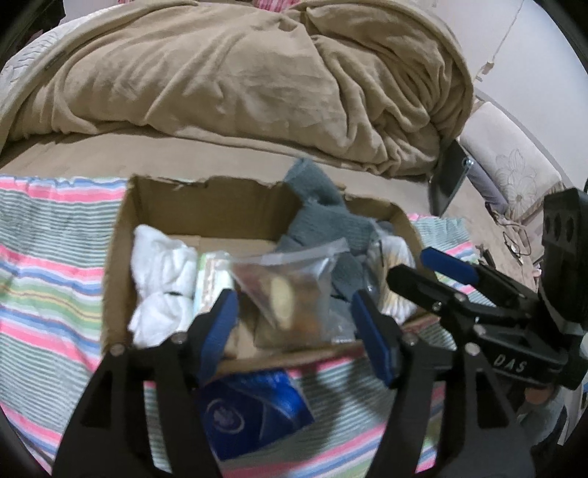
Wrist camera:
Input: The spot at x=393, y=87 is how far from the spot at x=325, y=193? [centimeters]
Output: 33.3 cm.
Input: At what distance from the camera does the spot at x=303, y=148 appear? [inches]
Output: 14.8 in.
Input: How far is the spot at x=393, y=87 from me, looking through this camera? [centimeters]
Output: 32.4 cm.
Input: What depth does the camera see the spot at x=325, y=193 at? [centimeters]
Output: 17.6 cm.
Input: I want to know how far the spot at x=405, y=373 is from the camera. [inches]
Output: 2.4 in.
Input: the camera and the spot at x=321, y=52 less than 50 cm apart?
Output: Yes.
